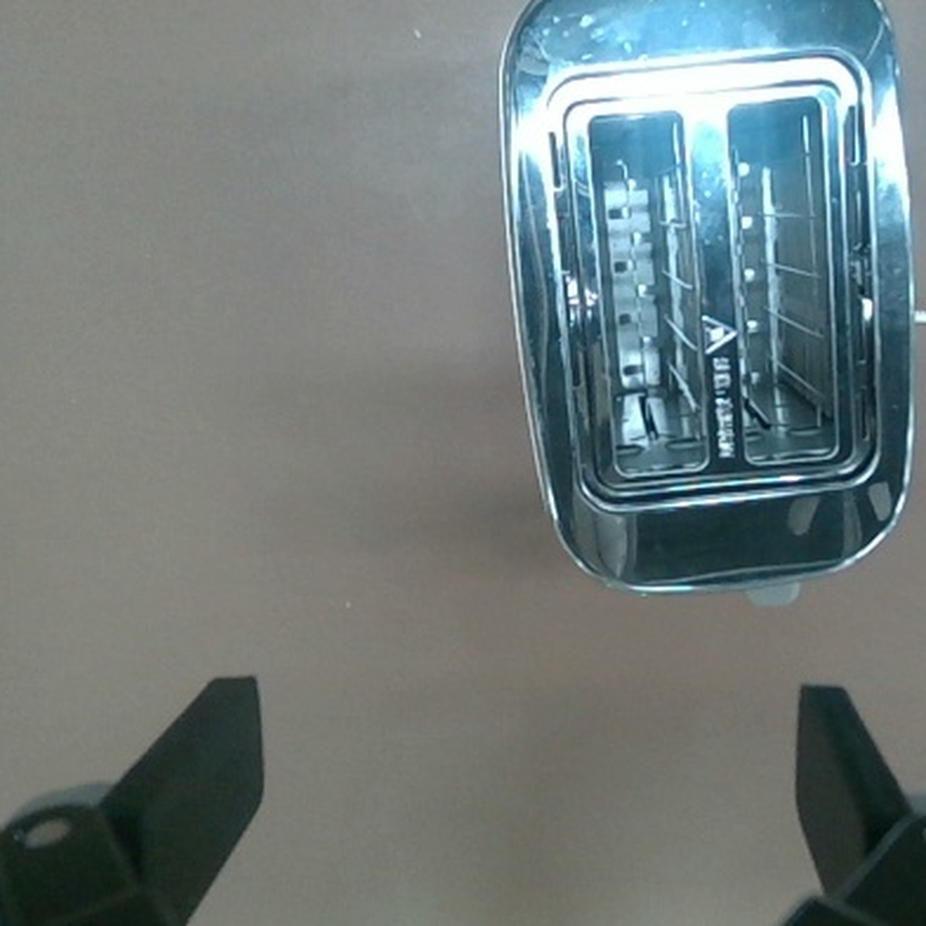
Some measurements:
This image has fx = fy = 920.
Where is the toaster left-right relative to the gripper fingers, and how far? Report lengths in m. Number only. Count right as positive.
+0.055
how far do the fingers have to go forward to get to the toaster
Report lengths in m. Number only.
0.195
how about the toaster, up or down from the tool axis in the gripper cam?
up
